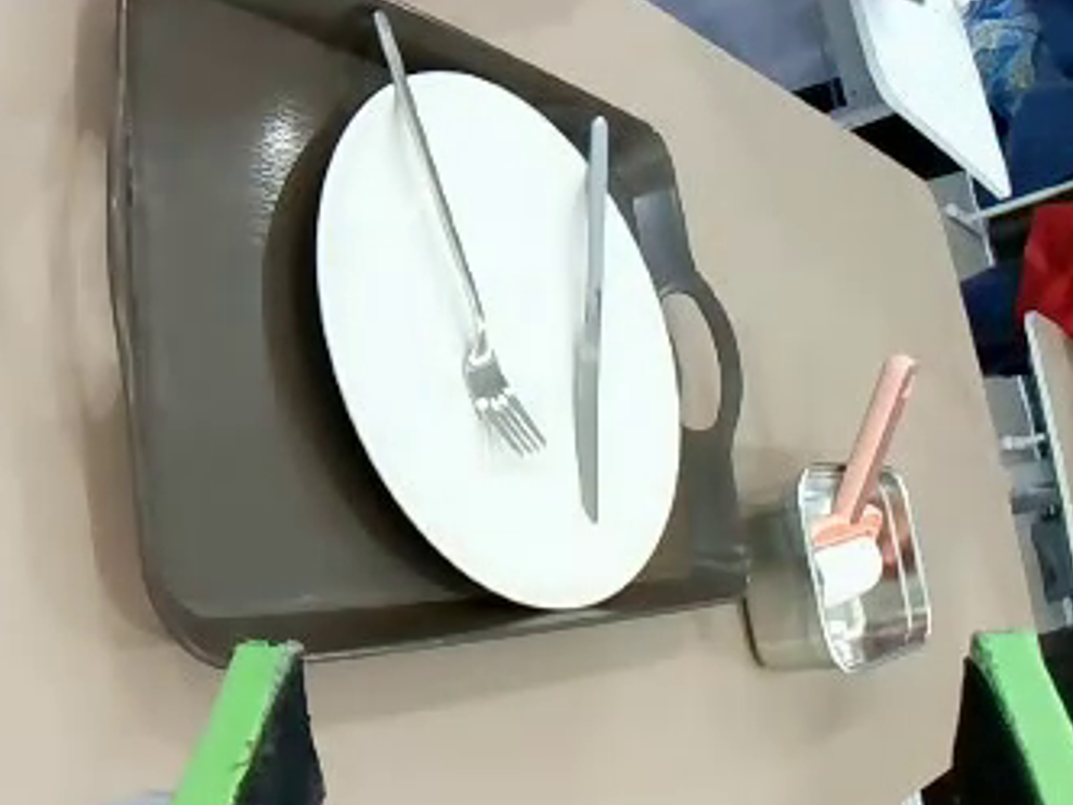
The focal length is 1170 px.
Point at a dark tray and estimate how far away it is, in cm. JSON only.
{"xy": [276, 535], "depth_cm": 41.4}
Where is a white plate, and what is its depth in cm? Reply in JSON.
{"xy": [499, 515], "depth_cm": 50.4}
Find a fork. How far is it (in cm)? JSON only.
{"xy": [499, 405], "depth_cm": 52.1}
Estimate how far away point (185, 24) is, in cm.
43.8
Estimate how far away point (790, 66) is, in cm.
334.6
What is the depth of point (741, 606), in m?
0.686
